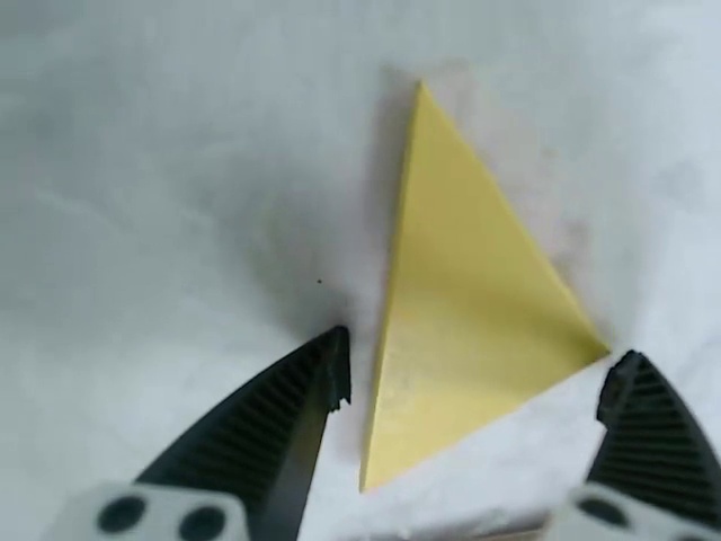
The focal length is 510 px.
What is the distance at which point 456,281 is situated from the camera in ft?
0.373

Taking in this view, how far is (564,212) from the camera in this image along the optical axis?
0.109m

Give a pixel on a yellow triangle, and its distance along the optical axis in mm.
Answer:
[463,315], 117 mm

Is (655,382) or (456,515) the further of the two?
(456,515)

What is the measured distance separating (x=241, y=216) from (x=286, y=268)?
15mm

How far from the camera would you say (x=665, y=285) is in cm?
11.7

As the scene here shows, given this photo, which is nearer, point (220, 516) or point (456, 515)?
point (220, 516)

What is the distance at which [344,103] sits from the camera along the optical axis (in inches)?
3.90

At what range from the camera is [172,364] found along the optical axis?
0.125 meters

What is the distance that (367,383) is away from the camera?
0.418 ft

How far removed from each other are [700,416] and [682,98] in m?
0.084

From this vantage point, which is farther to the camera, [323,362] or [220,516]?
[323,362]

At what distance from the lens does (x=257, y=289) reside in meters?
0.116

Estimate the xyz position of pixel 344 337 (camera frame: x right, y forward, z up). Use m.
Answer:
(-0.006, 0.118, -0.016)

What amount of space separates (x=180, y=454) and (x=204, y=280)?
0.042m

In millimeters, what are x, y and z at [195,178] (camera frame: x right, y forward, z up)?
(-36, 105, 19)

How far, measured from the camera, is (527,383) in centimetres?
12.5
